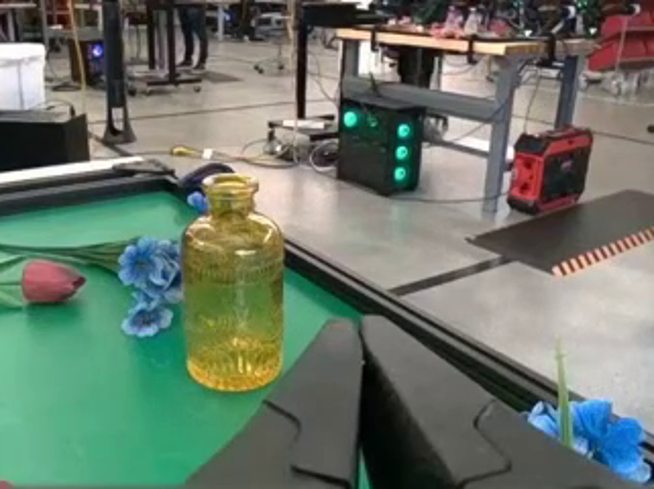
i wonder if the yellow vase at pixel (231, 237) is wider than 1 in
yes
